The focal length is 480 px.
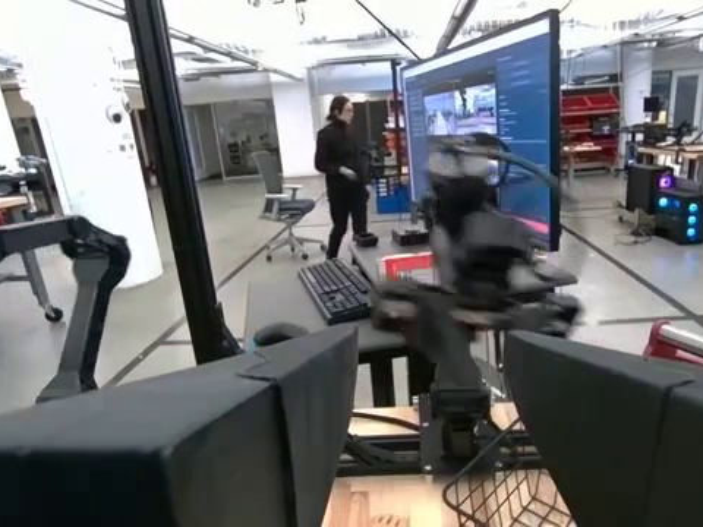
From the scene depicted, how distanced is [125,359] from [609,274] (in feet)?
12.577

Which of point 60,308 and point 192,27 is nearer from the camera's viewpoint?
point 60,308

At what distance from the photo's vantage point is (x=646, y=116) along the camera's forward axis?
17.542 ft

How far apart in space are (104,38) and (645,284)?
15.464 feet

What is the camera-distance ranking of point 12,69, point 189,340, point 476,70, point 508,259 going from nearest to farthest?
1. point 508,259
2. point 476,70
3. point 189,340
4. point 12,69

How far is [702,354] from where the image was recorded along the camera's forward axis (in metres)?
0.535

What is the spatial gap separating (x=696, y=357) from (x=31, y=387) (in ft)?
11.204

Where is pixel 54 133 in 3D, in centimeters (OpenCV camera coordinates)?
(-226.1, -99.4, 384.7)

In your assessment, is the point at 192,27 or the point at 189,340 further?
the point at 192,27

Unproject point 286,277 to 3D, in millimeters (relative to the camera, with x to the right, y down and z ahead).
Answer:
(-205, 45, 1559)

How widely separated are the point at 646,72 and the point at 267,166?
15.074 ft

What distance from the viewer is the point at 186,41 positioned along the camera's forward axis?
5.388 meters

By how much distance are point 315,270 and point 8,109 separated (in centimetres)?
535.9

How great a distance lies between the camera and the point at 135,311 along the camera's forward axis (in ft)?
13.394

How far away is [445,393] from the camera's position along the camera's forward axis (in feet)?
2.226

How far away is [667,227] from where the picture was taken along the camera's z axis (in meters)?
4.776

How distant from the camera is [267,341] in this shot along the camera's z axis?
1.078 metres

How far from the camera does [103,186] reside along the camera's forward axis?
4.059 m

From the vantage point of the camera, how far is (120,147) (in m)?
4.050

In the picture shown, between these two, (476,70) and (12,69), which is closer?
(476,70)

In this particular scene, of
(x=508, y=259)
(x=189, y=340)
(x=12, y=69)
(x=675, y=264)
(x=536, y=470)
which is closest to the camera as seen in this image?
(x=508, y=259)

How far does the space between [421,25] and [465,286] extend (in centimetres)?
564.8

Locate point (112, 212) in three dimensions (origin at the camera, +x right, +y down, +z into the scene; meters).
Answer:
(-1.978, -0.420, 4.138)
